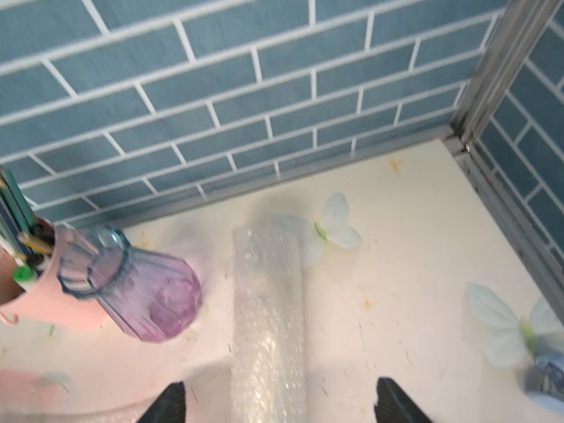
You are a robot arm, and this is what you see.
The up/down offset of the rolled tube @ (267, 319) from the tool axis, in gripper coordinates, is 0.103 m down.
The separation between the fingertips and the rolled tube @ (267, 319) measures 0.176 m.
